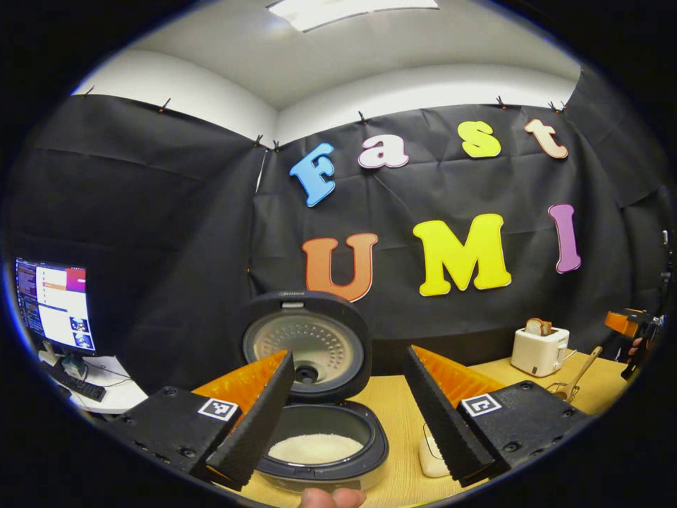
distant one of the black rice cooker @ (317, 395), the point at (214, 185): point at (214, 185)
distance between the black rice cooker @ (317, 395) and the point at (345, 142) (inches): 45
the point at (479, 148) depth estimate (inches): 26
measured depth of the point at (409, 304) (inches): 29
the point at (510, 341) camera depth (inches): 23
the point at (333, 154) z-depth (inches): 40
